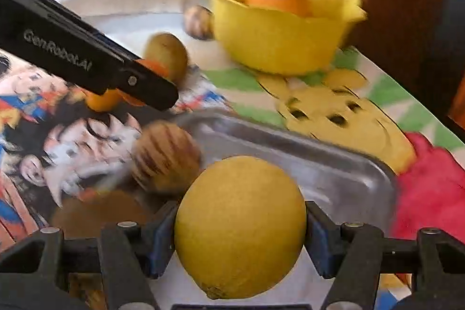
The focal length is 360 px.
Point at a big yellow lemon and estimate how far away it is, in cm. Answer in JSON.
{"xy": [241, 217], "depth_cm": 10.8}
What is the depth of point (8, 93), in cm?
33.5
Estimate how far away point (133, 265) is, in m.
0.07
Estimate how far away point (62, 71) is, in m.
0.13
